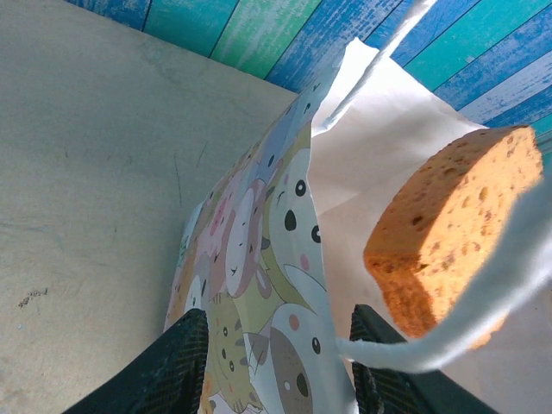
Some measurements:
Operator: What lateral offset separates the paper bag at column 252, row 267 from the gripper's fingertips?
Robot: 1.1cm left
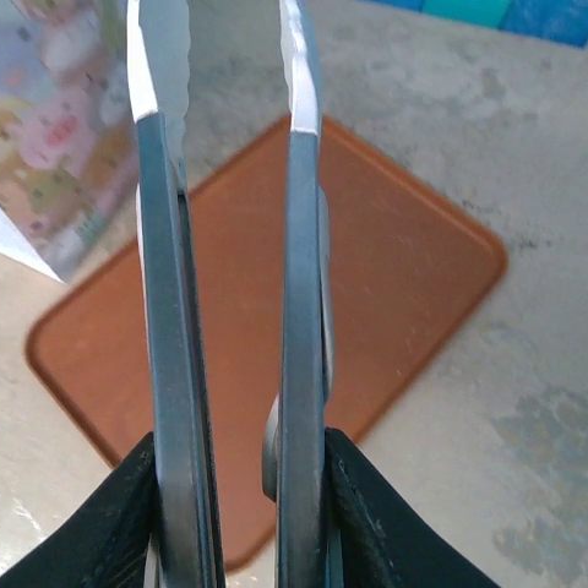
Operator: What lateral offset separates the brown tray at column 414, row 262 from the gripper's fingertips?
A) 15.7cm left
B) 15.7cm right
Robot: B
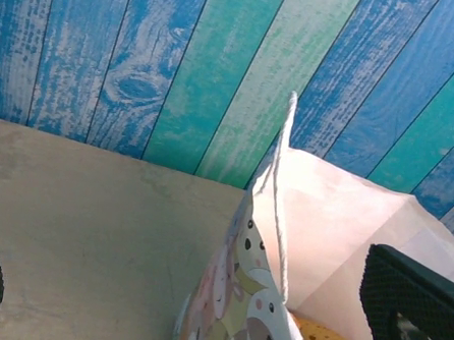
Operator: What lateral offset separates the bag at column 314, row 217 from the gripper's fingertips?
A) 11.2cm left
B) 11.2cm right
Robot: B
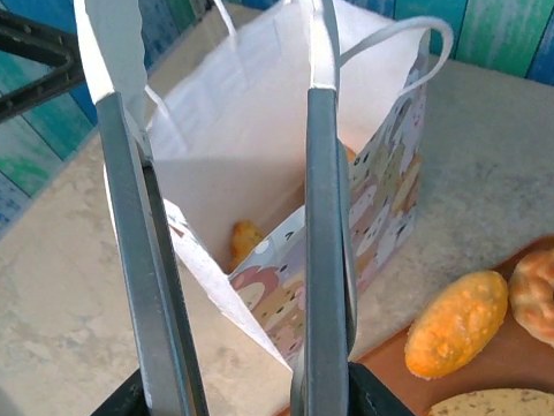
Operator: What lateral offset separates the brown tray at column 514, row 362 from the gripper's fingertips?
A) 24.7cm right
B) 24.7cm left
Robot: A
